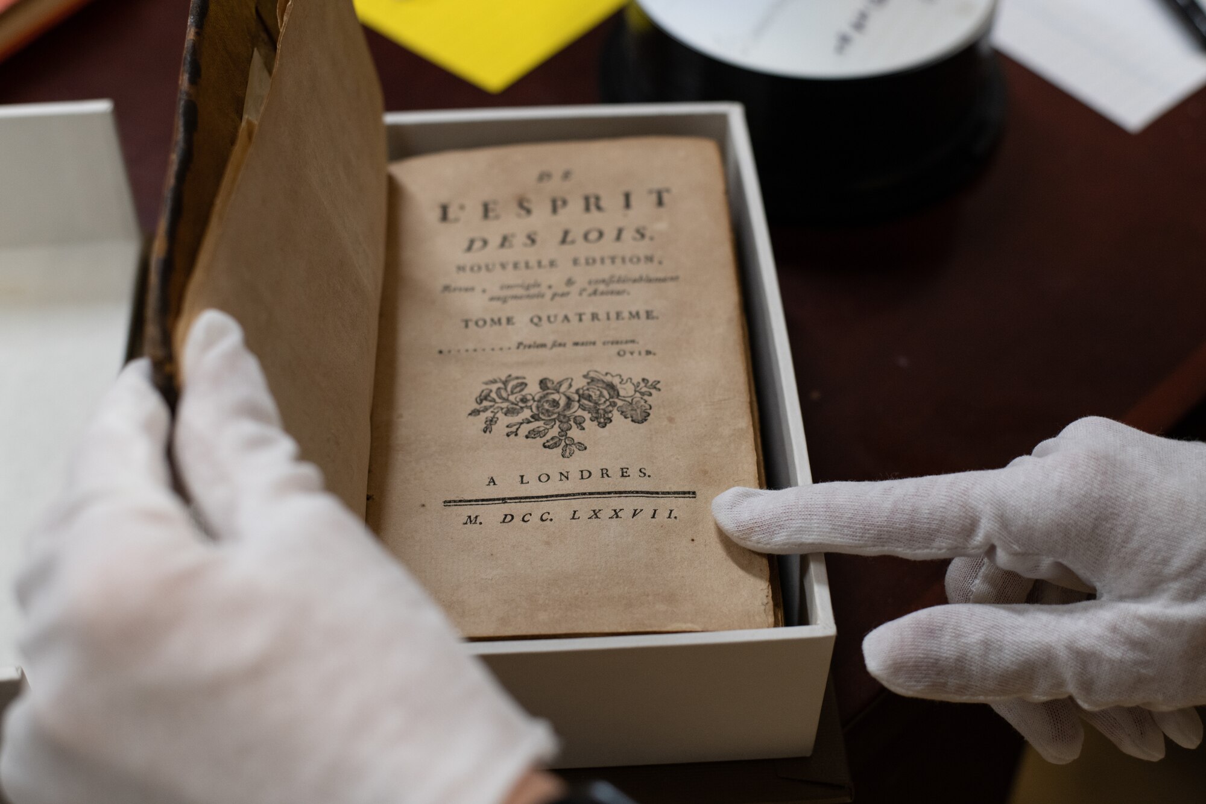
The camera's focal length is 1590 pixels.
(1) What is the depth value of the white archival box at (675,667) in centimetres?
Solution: Roughly 38.8 centimetres from the viewpoint.
